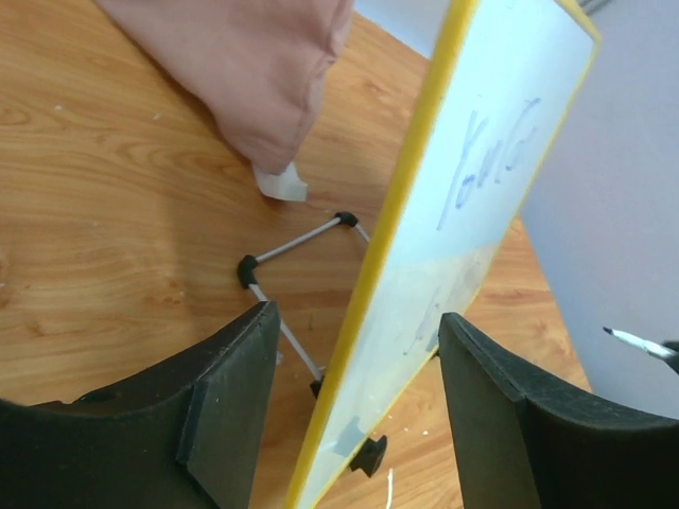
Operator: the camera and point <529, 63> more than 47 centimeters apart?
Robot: nope
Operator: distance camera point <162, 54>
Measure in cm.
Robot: 33.5 centimeters
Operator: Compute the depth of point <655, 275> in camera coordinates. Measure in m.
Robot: 0.740 meters
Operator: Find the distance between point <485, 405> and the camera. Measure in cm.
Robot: 8.9 centimeters
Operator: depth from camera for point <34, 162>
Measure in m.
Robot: 0.258 meters
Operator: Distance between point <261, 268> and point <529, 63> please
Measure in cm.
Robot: 22.4 centimeters
